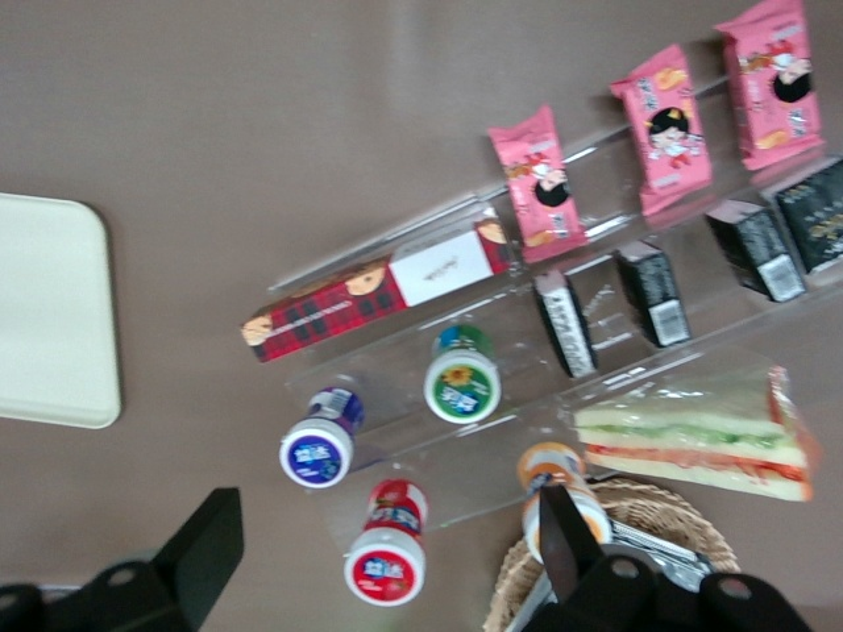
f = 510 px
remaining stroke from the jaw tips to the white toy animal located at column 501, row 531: not in view
jaw tip to the sandwich located at column 698, row 435 distance: 24.4 centimeters
